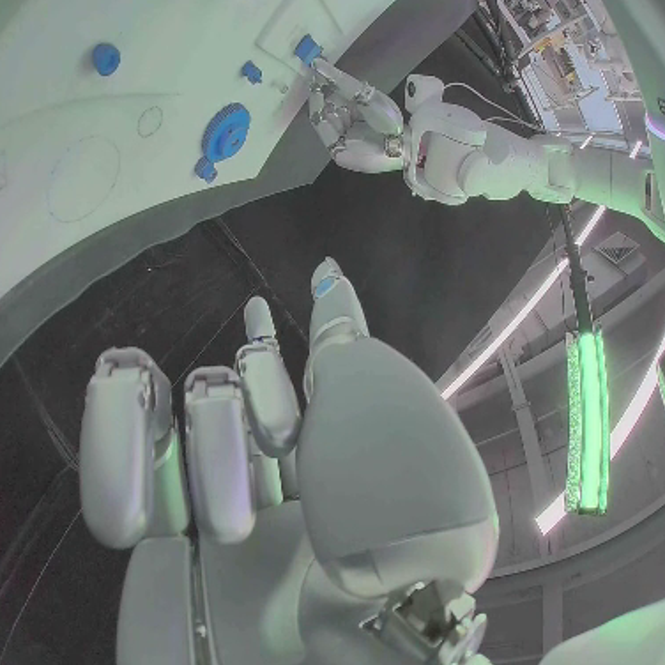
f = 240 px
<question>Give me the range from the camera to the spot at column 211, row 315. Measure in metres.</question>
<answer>I'd estimate 0.788m.</answer>
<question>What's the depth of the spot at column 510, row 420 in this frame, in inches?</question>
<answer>About 87.4in.</answer>
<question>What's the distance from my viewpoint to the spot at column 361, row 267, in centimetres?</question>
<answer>Close to 107.4cm.</answer>
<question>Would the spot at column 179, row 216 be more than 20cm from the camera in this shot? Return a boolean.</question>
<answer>True</answer>
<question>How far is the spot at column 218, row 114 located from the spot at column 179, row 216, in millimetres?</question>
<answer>roughly 137mm</answer>
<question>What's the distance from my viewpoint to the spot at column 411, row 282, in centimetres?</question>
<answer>It's about 113.4cm away.</answer>
